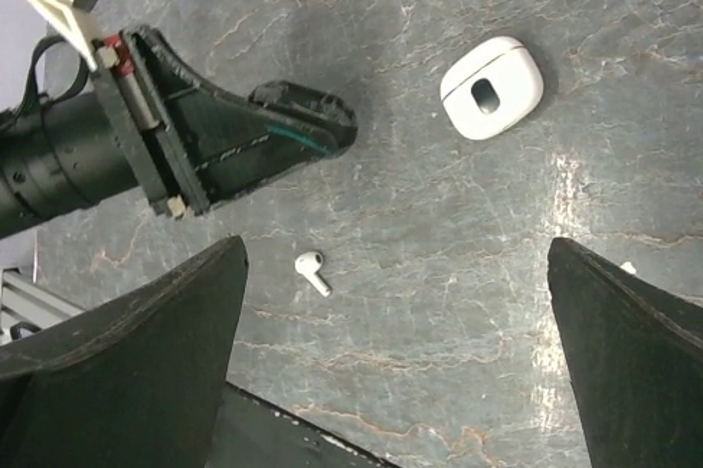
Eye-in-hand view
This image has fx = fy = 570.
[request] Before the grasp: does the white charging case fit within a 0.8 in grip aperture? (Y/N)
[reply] N
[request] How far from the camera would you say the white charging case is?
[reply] 11.2 in
